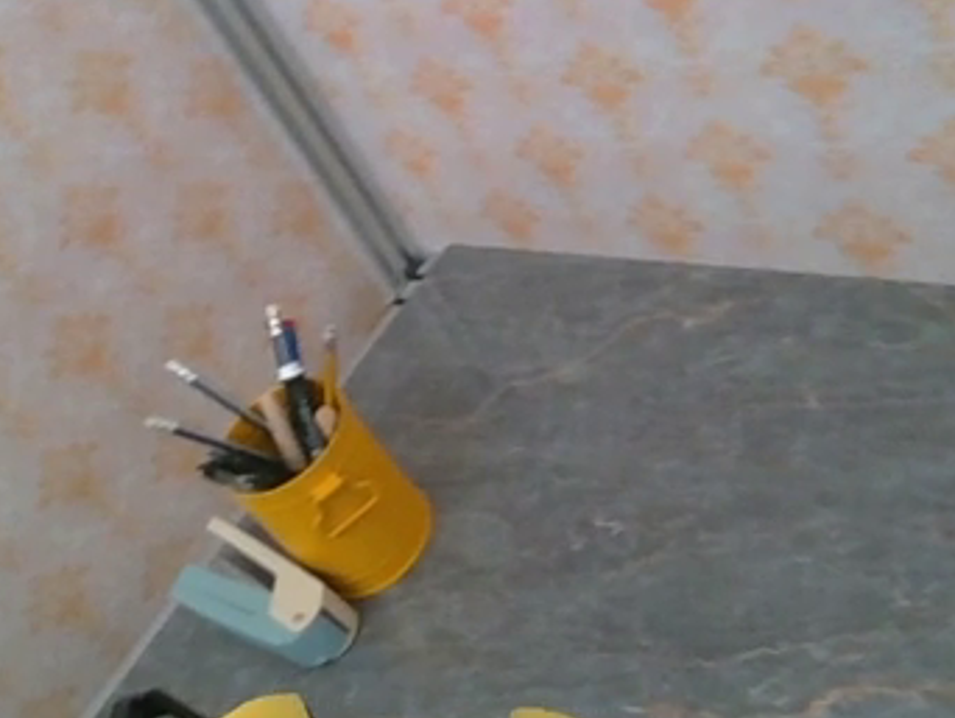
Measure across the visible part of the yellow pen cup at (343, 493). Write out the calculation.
True span ≈ 8.6 cm
Opposite edges: (288, 549), (386, 451)
Span in the image = sqrt((386 - 288)^2 + (549 - 451)^2) = 139 px
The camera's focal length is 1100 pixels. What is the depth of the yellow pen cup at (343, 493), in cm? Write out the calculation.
Distance from the camera = focal length * true span / span in the image = 1100 * 8.6 / 139 = 68.1 cm
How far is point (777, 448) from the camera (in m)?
0.632
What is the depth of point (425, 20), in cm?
74.6
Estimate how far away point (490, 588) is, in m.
0.664
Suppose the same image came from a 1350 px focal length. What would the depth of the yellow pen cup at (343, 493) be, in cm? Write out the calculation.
Distance from the camera = focal length * true span / span in the image = 1350 * 8.6 / 139 = 83.5 cm
